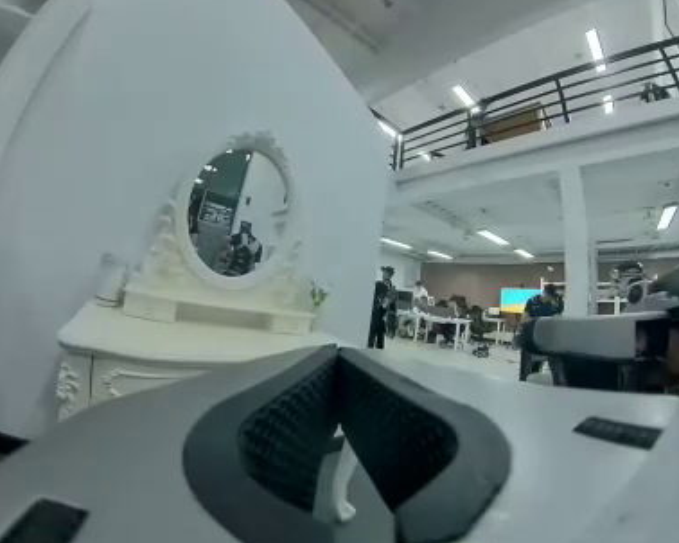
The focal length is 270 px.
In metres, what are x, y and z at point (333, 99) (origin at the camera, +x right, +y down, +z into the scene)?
(-0.039, -1.006, 1.384)

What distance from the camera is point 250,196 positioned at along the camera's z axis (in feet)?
3.821

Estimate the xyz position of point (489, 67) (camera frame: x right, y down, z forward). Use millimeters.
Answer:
(2972, -3789, 3849)

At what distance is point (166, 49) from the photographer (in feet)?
2.669

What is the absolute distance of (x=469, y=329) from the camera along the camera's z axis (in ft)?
22.091

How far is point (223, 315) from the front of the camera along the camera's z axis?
1.025 metres

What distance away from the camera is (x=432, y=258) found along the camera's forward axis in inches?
279.01

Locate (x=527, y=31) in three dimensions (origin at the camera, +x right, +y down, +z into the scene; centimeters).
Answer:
(325.6, -383.4, 284.1)

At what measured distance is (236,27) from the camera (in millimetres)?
975

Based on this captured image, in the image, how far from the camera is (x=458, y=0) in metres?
2.658

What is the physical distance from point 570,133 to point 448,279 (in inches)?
219.17

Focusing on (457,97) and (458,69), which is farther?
(457,97)

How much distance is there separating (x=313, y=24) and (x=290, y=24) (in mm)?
3900

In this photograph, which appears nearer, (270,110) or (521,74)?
(270,110)

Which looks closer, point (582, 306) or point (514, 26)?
point (582, 306)

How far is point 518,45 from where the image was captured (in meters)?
3.186

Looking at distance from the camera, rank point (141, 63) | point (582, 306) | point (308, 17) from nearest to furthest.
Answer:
point (141, 63)
point (582, 306)
point (308, 17)

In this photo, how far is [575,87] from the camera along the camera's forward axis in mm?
2209

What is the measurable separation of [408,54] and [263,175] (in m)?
4.684

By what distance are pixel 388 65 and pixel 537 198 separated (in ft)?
11.965

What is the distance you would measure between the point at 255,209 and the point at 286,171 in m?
0.228

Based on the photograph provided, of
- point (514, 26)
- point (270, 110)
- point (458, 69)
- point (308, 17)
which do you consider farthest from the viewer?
point (458, 69)

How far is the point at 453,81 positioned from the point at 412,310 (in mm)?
5476
